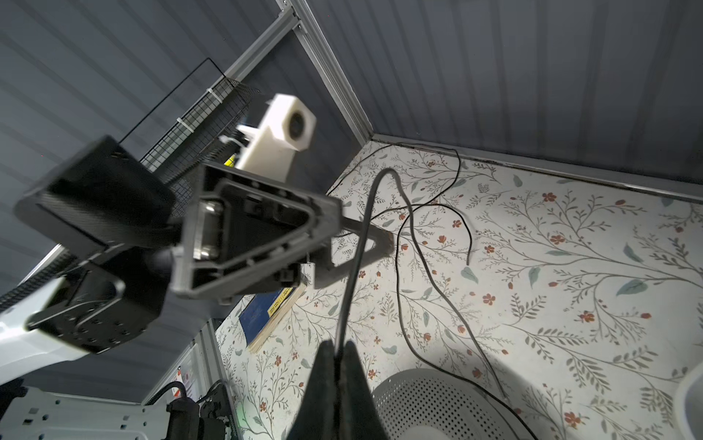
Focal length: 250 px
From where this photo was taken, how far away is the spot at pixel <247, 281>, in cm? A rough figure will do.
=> It's 12 cm away.
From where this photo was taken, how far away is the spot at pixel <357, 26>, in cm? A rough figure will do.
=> It's 53 cm away.
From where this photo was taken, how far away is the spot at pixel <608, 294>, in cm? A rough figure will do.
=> It's 31 cm away.
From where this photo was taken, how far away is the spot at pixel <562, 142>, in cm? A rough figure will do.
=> It's 42 cm away.
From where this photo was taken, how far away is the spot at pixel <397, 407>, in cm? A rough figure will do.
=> It's 31 cm away.
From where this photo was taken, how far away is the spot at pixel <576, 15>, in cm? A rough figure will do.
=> It's 30 cm away.
